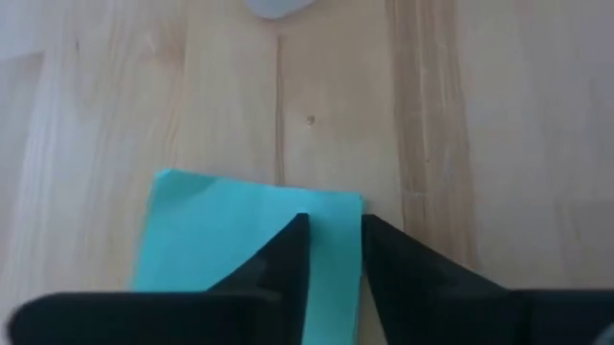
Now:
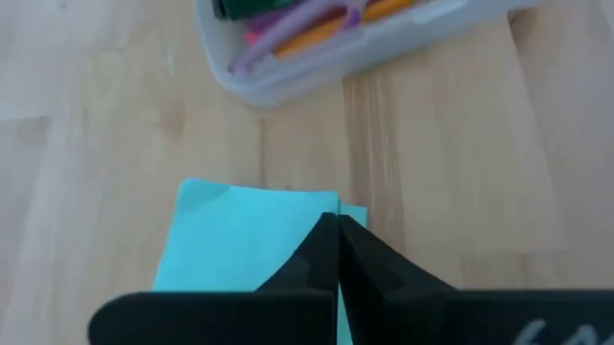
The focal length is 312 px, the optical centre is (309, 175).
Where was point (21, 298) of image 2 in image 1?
[20, 251]
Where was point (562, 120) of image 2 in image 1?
out of view
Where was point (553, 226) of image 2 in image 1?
out of view
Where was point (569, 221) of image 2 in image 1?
out of view
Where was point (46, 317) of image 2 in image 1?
[44, 272]
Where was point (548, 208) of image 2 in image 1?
out of view
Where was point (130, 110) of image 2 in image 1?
[126, 38]
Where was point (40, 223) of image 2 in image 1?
[36, 171]
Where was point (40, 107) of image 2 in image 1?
[33, 43]
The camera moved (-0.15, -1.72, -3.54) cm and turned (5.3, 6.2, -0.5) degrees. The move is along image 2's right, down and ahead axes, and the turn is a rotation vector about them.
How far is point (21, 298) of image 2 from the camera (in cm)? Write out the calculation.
Same point in image 1: (20, 251)
Lens distortion: small
Without the rotation = (20, 251) rotated by (-5.3, -6.2, 0.5) degrees = (-61, 291)
Parallax in x = -61 - 21 = -82 px
Pixels from centre = -61 - 309 = -370 px
Depth = (focal length * move right - pixels from centre * move ahead) / parallax = (312 * (-0.15) - (-370) * (-3.54)) / (-82) = (-46.8 - 1309.8) / (-82) = -1356.6 / (-82) = 16.5 cm
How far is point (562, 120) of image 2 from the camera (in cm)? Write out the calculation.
Same point in image 1: out of view, so can't triangulate
Depth: about 14.9 cm
